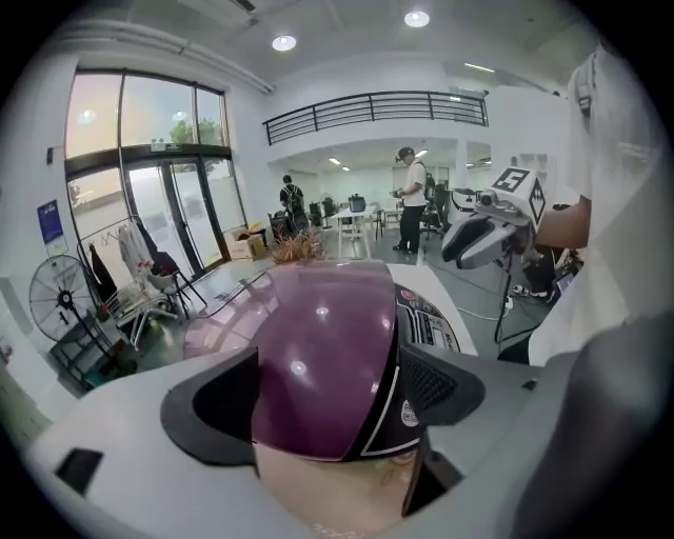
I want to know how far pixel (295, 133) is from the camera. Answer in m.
3.718
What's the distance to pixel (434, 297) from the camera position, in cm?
50.4
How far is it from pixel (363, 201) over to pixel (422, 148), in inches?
150.4
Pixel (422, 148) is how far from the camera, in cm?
383.1
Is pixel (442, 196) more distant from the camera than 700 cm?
no
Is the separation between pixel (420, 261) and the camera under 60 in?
no
